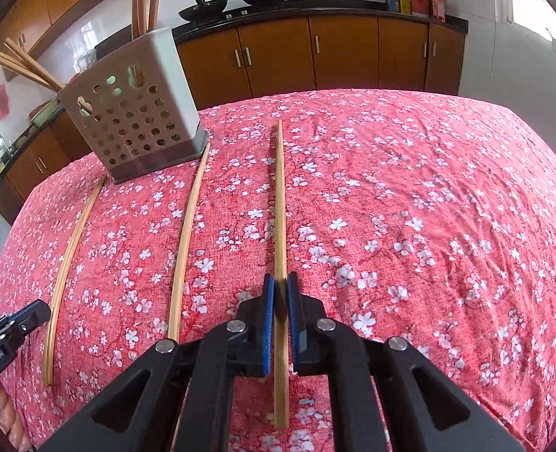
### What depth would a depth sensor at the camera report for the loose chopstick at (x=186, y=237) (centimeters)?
16.2 cm

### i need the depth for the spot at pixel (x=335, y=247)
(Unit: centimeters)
14.3 cm

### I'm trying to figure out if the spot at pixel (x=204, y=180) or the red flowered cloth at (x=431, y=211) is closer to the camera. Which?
The red flowered cloth at (x=431, y=211)

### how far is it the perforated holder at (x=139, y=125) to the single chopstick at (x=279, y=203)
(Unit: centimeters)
16.6 cm

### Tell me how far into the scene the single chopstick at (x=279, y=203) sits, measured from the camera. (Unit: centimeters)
17.0 cm

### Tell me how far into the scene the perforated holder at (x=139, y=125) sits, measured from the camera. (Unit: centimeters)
18.8 cm

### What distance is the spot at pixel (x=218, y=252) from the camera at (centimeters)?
15.4 cm

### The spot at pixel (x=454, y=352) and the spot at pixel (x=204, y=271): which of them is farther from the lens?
The spot at pixel (x=204, y=271)

